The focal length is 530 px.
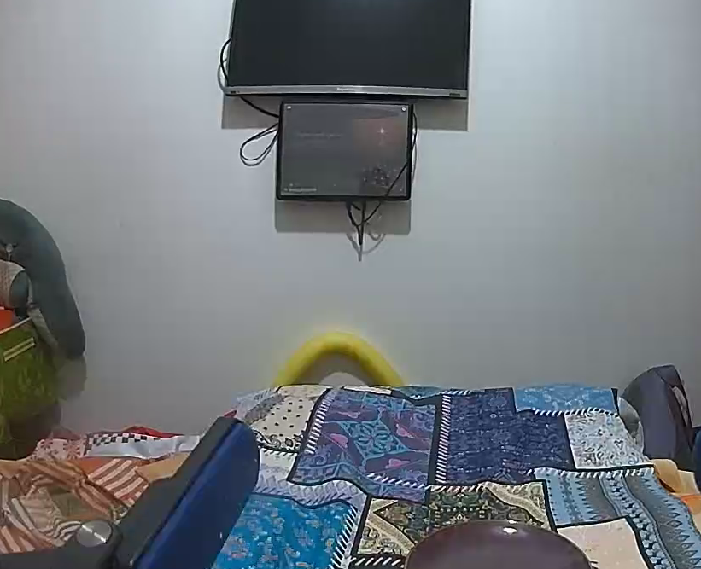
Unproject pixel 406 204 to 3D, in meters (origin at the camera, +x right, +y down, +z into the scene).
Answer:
(0.169, -0.245, 1.591)

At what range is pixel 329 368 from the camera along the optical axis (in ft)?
5.393

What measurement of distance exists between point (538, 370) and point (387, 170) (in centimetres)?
83.3

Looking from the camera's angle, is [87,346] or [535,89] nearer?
[535,89]

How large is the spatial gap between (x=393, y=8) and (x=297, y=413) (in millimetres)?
1214

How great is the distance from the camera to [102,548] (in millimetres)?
81

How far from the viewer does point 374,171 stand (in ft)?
4.927

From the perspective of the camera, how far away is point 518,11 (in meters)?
1.491

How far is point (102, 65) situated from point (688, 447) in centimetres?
233.6

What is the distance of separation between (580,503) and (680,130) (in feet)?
4.992

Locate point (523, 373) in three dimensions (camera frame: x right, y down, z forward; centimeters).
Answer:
(57.1, 30.1, 167.4)

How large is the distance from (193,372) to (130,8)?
1.225 meters

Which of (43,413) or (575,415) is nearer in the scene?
(575,415)

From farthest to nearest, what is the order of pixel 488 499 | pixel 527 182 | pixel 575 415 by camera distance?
pixel 527 182 > pixel 575 415 > pixel 488 499

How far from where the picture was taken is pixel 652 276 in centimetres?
162.1

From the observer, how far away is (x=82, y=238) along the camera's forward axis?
1601mm

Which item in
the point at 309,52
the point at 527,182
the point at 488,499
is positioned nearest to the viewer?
the point at 488,499

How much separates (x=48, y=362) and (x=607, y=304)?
1.919 meters

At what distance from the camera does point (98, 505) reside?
0.856 m

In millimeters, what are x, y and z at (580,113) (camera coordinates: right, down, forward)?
(733, -570, 1538)

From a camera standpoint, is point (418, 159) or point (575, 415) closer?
point (575, 415)

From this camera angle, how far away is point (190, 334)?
165.0cm

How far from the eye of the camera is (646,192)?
1.575 m
